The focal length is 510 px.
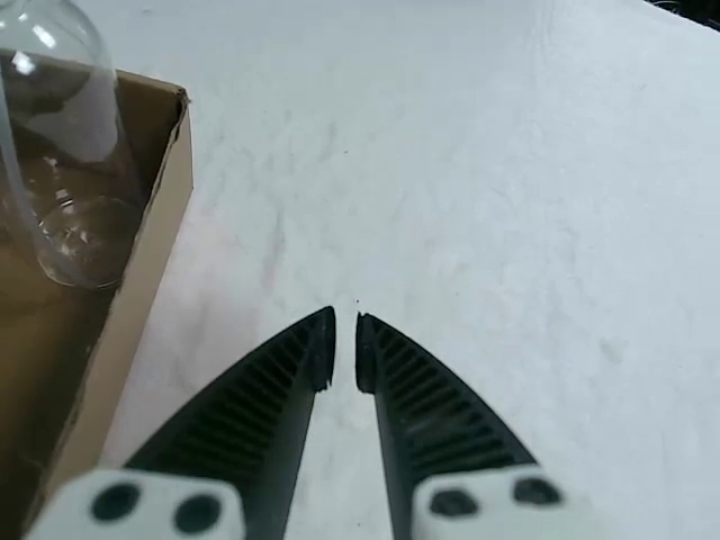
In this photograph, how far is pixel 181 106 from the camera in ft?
0.513

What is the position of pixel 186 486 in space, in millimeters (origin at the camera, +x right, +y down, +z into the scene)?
(-27, 31, 74)

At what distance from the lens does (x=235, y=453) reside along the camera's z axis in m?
0.086

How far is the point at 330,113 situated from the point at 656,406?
0.666 feet

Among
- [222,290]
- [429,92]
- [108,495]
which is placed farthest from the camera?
[429,92]

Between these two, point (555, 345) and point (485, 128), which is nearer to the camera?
point (555, 345)

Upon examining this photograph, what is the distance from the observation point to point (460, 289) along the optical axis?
0.223 meters

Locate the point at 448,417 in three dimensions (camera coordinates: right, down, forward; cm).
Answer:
(1.4, 2.8, 9.5)

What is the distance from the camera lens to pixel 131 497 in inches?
2.84

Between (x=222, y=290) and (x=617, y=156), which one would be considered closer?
(x=222, y=290)

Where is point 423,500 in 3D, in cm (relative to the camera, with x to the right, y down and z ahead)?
(0.7, 3.4, 7.4)

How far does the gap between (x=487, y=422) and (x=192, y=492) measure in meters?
0.052

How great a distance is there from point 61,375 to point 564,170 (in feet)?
0.831

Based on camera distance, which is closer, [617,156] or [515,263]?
[515,263]

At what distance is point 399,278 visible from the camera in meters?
0.218

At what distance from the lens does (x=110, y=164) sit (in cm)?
16.2

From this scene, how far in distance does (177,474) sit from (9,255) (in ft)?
0.466

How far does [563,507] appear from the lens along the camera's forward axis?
7.4cm

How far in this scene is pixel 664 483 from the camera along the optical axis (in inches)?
7.80

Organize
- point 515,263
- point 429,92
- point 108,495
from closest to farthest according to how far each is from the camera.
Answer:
point 108,495 → point 515,263 → point 429,92

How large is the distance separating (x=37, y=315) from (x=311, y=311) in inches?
3.66

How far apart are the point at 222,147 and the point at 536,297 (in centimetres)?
15.8

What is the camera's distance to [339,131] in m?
0.255
